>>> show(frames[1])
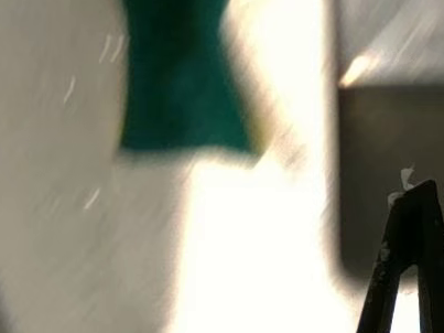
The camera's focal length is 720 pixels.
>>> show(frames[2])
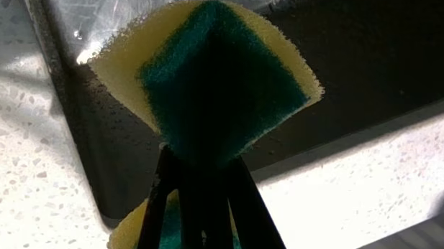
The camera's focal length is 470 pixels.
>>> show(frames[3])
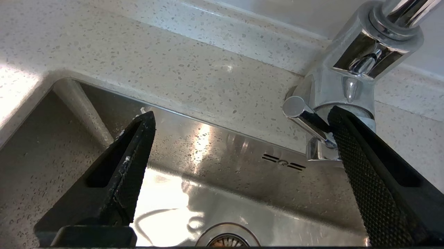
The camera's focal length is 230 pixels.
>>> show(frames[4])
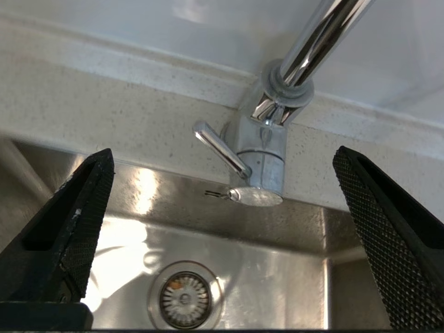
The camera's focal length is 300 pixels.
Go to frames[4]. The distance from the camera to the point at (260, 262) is 53.1 centimetres.
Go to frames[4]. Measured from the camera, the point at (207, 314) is 47.7 centimetres away.
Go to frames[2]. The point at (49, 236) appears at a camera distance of 23.7 centimetres.
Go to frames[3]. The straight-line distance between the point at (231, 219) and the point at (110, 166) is 35.5 centimetres.
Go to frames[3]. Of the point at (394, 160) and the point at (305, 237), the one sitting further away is the point at (305, 237).
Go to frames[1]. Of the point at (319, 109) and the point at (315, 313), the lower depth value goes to the point at (319, 109).
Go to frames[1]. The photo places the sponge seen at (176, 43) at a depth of 27.3 centimetres.
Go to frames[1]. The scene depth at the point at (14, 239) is 32.2 centimetres.
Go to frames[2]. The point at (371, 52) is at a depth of 39.8 centimetres.
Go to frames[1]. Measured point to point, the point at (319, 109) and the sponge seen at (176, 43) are 5.8 centimetres apart.
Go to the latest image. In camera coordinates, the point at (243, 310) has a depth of 49.3 centimetres.
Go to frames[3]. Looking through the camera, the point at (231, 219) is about 39.9 centimetres away.
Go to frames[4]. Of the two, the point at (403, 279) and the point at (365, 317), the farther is the point at (365, 317).
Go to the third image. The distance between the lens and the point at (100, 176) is 7.7 centimetres.
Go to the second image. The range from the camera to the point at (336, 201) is 32.3 centimetres.
